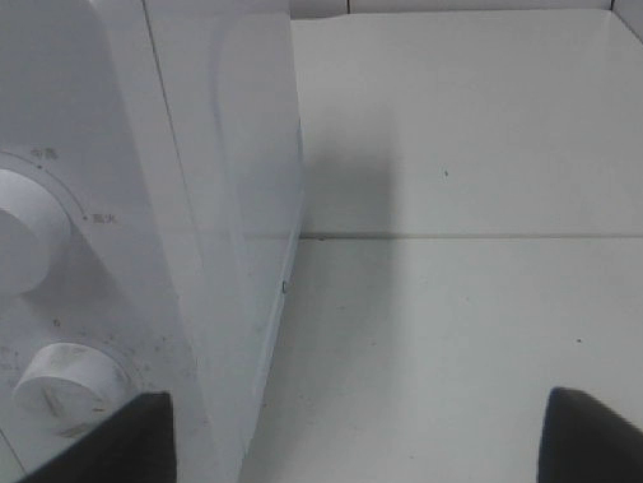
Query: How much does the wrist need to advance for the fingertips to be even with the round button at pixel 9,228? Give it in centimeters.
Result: 8.2 cm
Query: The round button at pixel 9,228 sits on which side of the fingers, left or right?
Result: Left
